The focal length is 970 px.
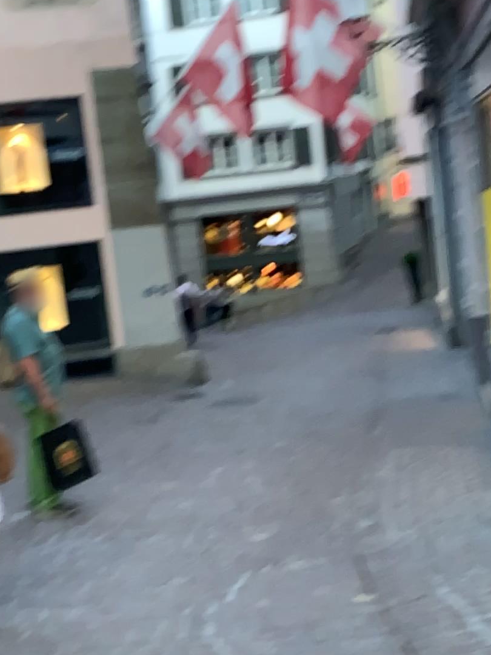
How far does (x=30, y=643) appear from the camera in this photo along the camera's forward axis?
4143mm

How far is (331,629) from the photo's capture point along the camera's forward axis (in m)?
3.92

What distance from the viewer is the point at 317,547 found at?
4717 millimetres

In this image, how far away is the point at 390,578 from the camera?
433 cm

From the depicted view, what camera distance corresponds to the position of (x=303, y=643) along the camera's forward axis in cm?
382
